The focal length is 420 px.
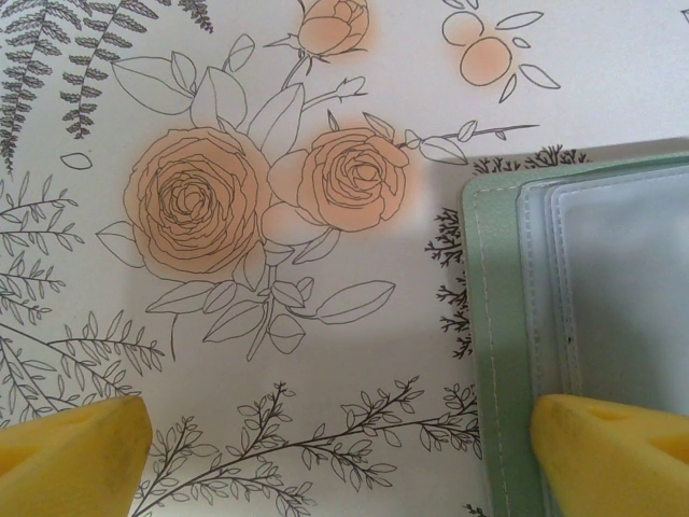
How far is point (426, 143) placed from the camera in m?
0.103

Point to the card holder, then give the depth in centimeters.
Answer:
[588,311], 9.2 centimeters

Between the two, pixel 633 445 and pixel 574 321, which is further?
pixel 574 321

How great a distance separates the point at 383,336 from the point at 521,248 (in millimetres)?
38

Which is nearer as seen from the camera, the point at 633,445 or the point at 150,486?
the point at 633,445

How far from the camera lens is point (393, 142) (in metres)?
0.103

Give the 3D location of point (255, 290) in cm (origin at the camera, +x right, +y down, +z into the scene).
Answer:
(-2.3, 0.8, 10.6)

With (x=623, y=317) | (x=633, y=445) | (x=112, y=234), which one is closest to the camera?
(x=633, y=445)

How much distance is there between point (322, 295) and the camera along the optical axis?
0.342ft

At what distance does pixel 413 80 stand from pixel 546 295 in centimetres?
6.0

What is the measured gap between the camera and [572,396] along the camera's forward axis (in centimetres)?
8.9

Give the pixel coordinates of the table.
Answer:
[268,355]

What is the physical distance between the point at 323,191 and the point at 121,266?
0.189ft

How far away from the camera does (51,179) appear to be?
0.114m

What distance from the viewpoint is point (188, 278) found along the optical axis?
10.8cm

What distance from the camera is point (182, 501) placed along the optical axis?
0.351 ft

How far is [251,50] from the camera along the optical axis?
0.355 feet

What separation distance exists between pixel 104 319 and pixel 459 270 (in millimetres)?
93

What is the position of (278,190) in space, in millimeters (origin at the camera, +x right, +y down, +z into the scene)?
(-18, -17, 106)
